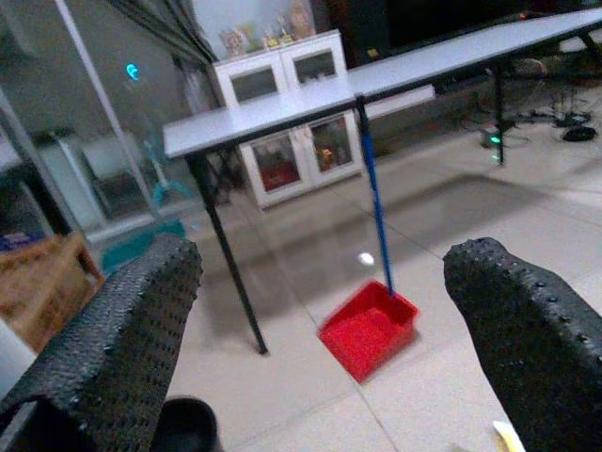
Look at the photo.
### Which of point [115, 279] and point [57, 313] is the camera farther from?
Between point [57, 313] and point [115, 279], the one that lies farther from the camera is point [57, 313].

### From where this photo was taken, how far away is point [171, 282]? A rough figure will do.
Relative to the camera, point [171, 282] sits at a depth of 83 millimetres.

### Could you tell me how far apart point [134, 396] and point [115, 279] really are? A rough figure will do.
The distance of point [134, 396] from point [115, 279] is about 23 millimetres.

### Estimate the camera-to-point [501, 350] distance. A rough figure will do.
The range from the camera to point [501, 350] is 78 millimetres.

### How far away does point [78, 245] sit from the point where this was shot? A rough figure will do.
From the viewpoint of this photo, point [78, 245] is 1343 millimetres away.

